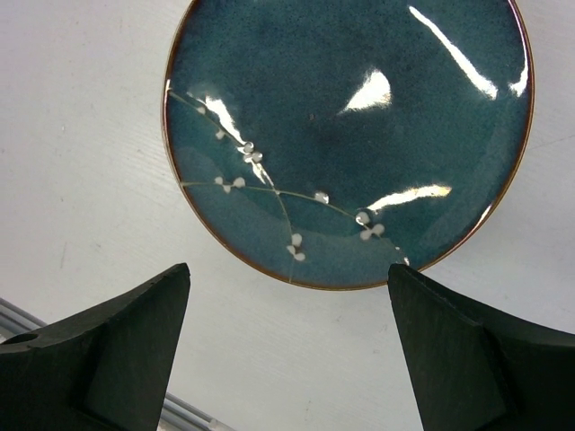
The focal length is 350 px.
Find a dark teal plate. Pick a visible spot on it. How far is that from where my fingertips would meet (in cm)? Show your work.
Where the fingertips would meet: pixel (287, 273), depth ≈ 14.9 cm
Dark teal plate: pixel (346, 135), depth ≈ 22.9 cm
Ahead = object depth - fingertip depth = 22.9 - 14.9 = 8.0 cm
Right of the fingertips ≈ 3.7 cm
Down from the fingertips ≈ -7.7 cm
Total distance = sqrt(ahead^2 + right^2 + down^2) = sqrt(8.0^2 + 3.7^2 + (-7.7)^2) = 11.7 cm
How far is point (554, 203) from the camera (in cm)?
22.7
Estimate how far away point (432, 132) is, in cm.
21.1
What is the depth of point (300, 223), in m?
0.24
